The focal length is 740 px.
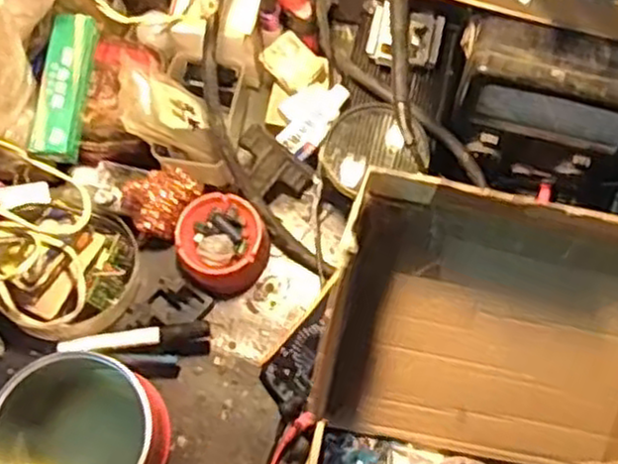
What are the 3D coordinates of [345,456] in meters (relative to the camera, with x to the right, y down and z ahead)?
(0.029, 0.177, 0.583)

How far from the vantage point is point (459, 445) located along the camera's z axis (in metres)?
0.581

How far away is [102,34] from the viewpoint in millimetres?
745

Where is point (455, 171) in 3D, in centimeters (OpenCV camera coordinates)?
(13.7, -5.7, 68.9)

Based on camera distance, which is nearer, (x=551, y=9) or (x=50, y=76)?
(x=551, y=9)

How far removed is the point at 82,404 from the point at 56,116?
27.4 cm

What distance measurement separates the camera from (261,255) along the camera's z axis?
70.6 centimetres

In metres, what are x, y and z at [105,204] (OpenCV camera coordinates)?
(-0.187, -0.025, 0.686)

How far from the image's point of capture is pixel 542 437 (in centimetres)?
58.0

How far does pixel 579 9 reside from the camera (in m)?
0.569

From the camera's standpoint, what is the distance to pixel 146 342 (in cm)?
68.1

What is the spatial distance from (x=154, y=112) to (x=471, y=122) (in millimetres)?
290

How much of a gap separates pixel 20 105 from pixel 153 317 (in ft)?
0.741

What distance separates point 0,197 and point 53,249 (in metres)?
0.066

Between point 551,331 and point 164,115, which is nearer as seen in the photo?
point 551,331

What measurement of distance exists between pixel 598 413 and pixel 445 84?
1.080 ft

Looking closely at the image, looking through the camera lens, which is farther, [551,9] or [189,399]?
[189,399]

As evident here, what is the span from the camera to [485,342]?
1.875 ft

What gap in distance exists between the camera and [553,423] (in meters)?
0.576

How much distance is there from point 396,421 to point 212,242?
237 millimetres

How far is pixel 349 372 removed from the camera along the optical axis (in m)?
0.581
